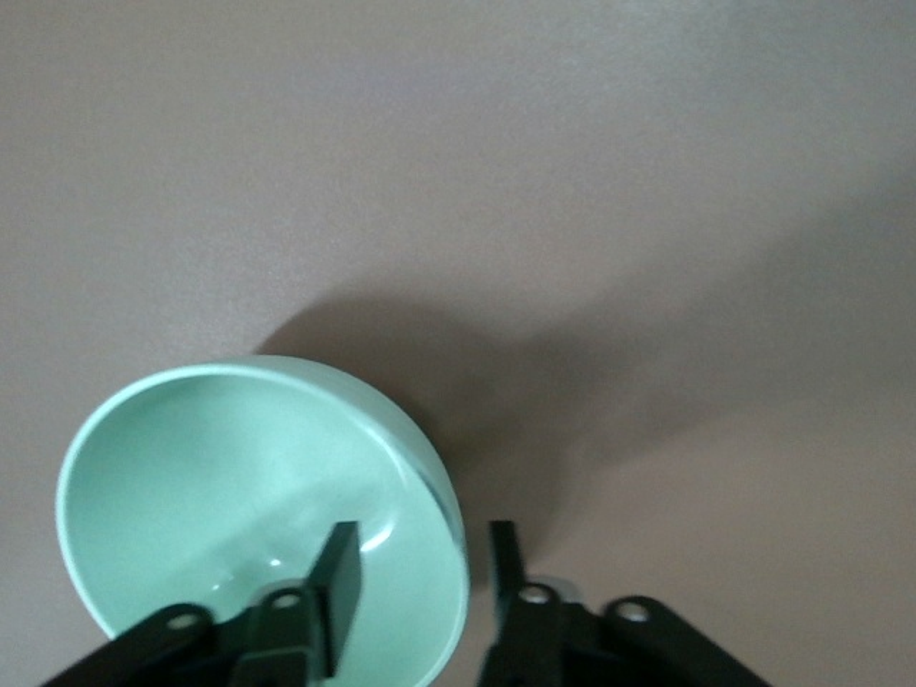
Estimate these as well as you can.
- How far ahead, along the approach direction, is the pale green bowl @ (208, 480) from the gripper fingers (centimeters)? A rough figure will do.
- approx. 2 cm
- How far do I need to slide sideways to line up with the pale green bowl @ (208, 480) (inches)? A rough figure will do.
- left: 3 in
